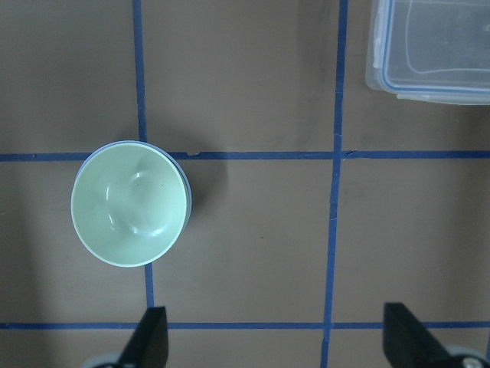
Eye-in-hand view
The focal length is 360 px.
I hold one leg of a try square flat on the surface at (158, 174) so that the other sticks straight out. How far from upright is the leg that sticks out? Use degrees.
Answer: 12 degrees
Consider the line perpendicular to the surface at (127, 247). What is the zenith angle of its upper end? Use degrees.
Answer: 71 degrees
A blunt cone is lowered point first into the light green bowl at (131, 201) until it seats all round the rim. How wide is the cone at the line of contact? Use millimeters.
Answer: 129 mm
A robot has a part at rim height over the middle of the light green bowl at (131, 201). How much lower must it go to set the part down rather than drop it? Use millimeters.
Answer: 57 mm
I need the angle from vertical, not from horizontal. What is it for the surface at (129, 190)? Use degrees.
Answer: 79 degrees
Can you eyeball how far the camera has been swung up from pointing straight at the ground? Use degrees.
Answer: 11 degrees
